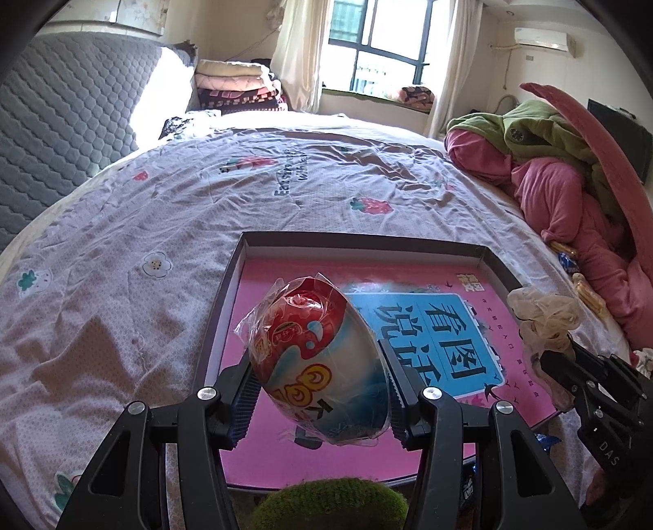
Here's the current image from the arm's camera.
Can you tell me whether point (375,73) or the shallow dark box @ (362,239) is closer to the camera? The shallow dark box @ (362,239)
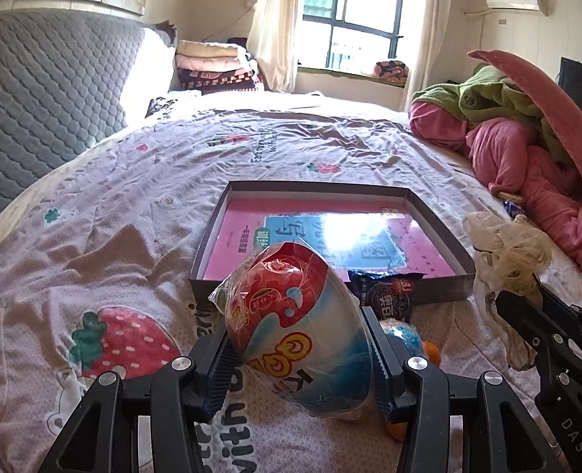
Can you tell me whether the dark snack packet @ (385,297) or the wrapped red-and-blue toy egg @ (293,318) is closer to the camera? The wrapped red-and-blue toy egg
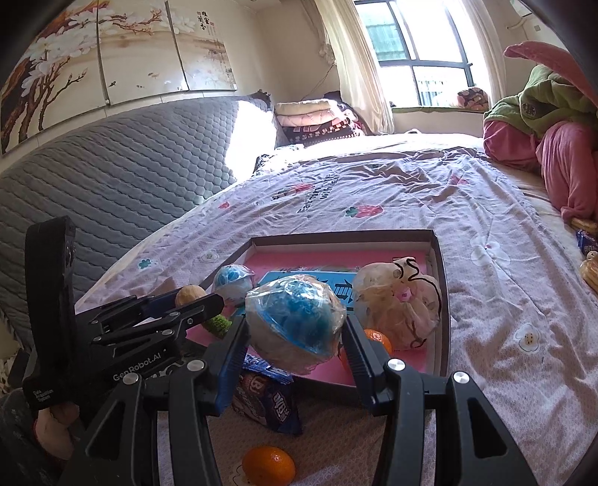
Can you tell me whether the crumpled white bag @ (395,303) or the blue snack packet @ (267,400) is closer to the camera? The blue snack packet
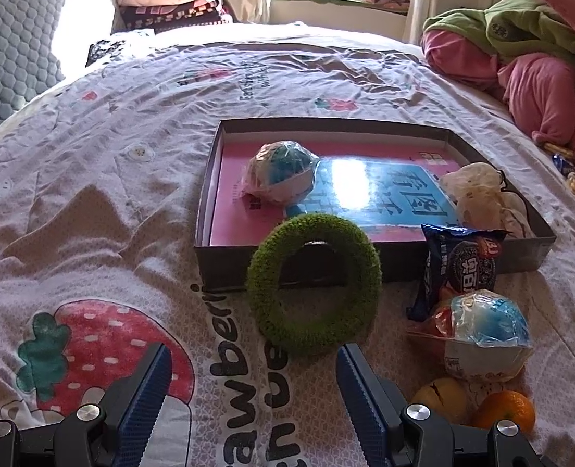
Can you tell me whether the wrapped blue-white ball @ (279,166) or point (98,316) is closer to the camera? Point (98,316)
